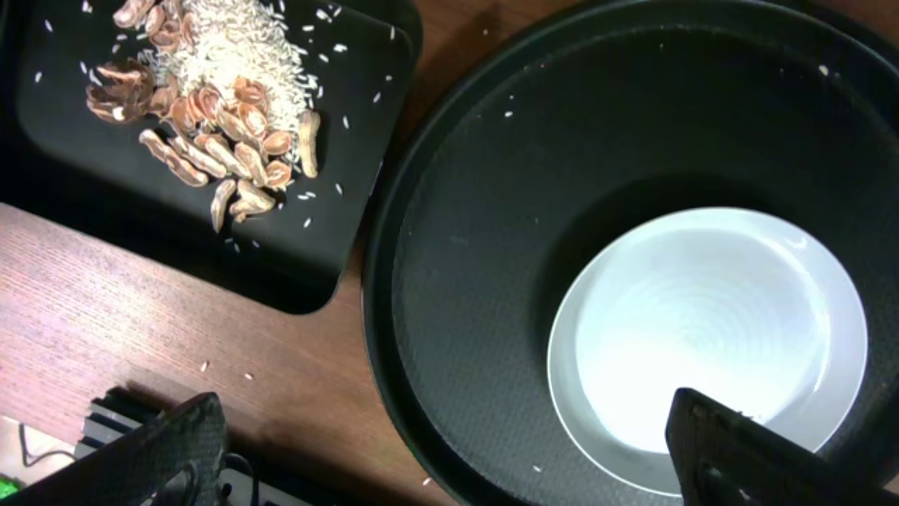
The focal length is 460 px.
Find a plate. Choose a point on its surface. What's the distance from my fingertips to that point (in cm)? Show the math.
Where the fingertips would meet: at (446, 416), depth ~ 9.5 cm
Plate: at (710, 350), depth ~ 29.5 cm
Ahead = object depth - fingertip depth = 29.5 - 9.5 = 20.0 cm
Right of the fingertips ~ 16.9 cm
Down from the fingertips ~ 2.9 cm
Total distance = sqrt(ahead**2 + right**2 + down**2) = sqrt(20.0**2 + 16.9**2 + 2.9**2) = 26.3 cm
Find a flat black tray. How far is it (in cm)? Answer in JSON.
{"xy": [351, 211], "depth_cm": 29.4}
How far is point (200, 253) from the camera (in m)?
0.298
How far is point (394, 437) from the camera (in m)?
0.324
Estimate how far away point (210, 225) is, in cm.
30.1
